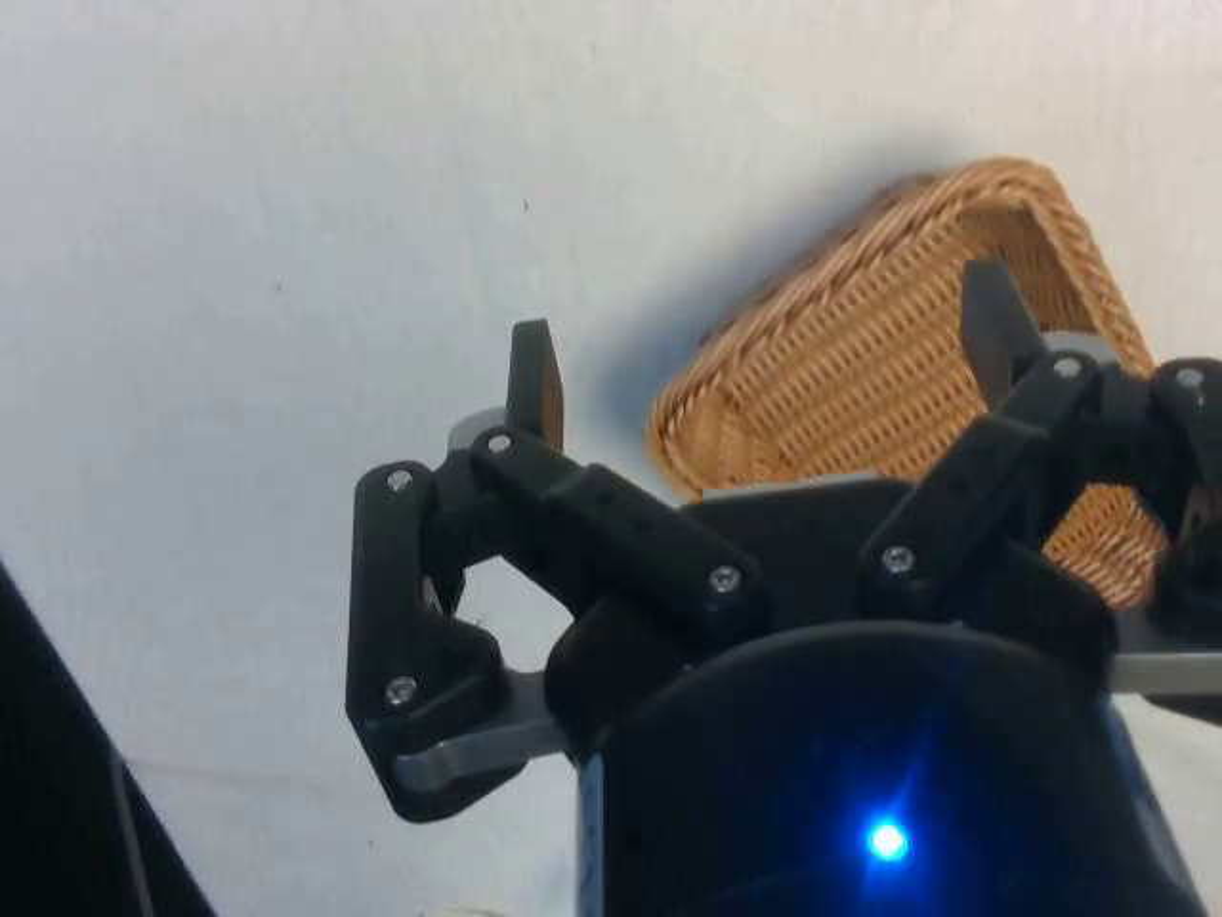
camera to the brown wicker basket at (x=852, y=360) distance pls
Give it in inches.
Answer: 21.2 inches
